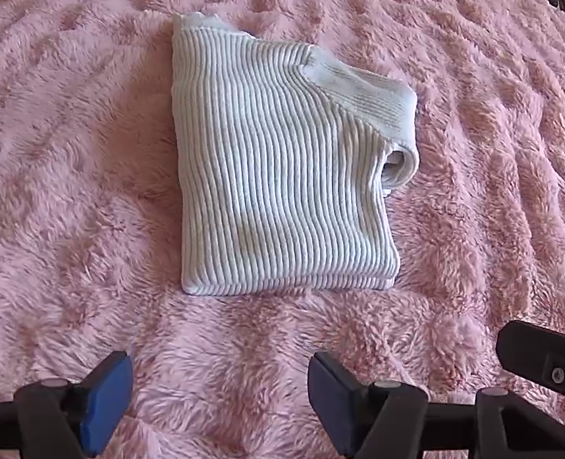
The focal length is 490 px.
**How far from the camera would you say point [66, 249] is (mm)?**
325 mm

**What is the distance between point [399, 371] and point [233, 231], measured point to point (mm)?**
149 mm

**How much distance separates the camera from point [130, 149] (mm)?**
401 mm

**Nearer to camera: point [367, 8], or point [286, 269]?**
point [286, 269]

